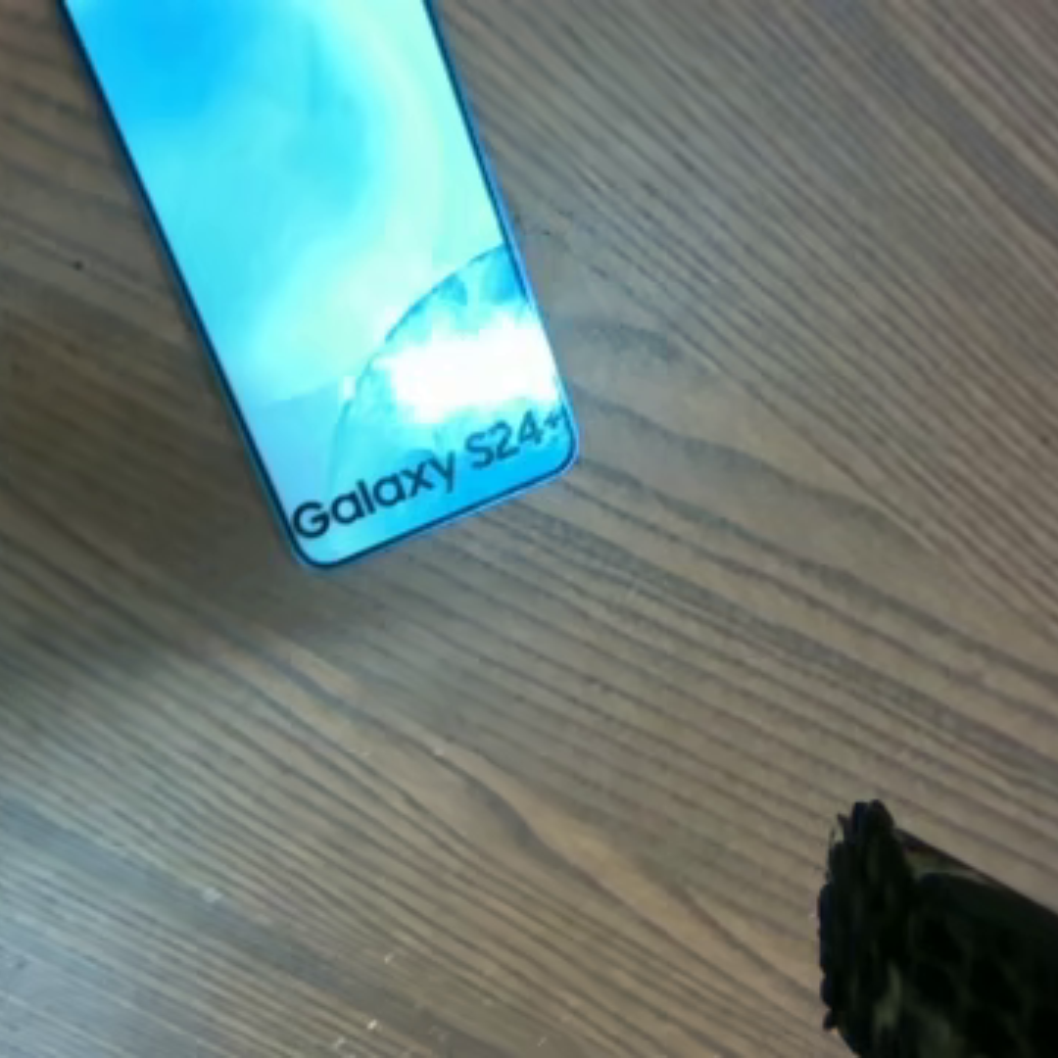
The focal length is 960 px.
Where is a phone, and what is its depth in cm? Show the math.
Pixel: (283, 101)
Opposite edges: (185, 291), (486, 164)
Size in pixels = √((486 - 185)² + (291 - 164)²) = 327 px
Real size ≈ 7.4 cm
Depth = focal length · real size / size in pixels = 960 · 7.4 / 327 = 21.7 cm
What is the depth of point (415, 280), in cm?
22.0
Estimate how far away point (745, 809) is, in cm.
28.0
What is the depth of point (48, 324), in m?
0.22
